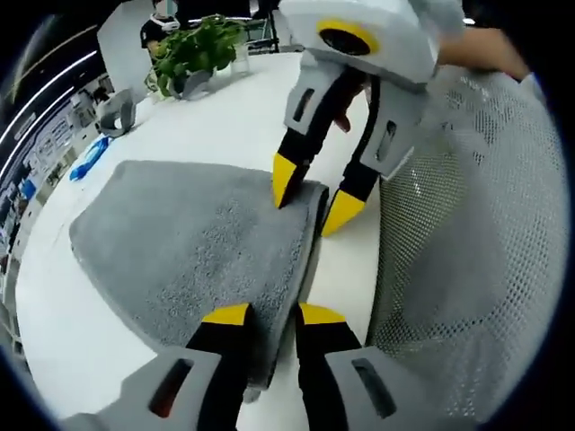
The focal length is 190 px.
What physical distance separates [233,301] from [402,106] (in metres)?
0.17

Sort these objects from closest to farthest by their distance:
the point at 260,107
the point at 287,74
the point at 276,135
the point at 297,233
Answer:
the point at 297,233, the point at 276,135, the point at 260,107, the point at 287,74

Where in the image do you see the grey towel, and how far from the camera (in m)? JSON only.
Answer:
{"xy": [193, 242], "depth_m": 0.151}

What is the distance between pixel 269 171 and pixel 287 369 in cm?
18.1

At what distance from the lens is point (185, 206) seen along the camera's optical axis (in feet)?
0.58

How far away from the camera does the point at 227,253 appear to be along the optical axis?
0.474 ft

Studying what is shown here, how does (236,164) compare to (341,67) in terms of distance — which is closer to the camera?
(341,67)

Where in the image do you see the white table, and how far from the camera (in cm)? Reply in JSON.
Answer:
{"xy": [225, 118], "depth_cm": 32.0}

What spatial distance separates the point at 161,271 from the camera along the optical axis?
0.449ft

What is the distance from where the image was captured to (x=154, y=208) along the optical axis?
0.18 meters

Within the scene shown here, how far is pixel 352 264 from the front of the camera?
0.463 feet

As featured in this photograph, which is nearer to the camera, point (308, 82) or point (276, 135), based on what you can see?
point (308, 82)

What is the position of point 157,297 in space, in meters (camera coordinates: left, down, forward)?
(0.101, 0.065, 0.123)

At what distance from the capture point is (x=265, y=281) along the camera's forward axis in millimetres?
129

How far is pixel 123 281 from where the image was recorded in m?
0.13

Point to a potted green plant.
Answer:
(189, 52)

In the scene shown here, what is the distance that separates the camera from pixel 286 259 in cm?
13.8

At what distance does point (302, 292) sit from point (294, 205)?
0.245 ft

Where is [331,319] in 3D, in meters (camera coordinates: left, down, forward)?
(-0.026, 0.051, 0.085)

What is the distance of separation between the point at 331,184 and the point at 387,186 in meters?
0.06
